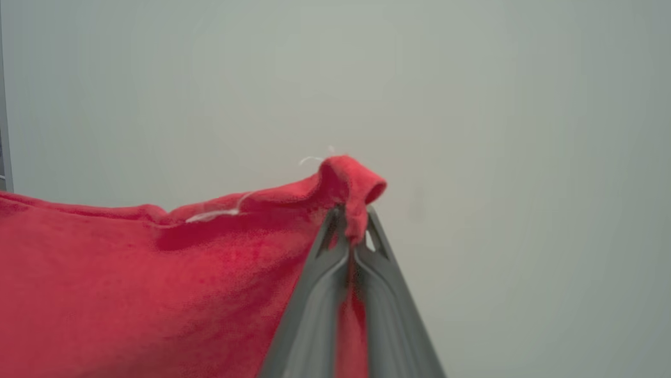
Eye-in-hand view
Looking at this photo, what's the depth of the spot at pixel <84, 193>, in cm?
Approx. 54.0 cm.
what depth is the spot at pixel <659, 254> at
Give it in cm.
Approx. 30.4 cm.
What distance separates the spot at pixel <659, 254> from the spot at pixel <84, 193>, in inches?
Approx. 31.6 in.
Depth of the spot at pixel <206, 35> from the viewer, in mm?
Approx. 398 mm.
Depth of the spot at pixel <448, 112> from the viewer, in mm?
Approx. 330 mm.
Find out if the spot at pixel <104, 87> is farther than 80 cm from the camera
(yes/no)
No.
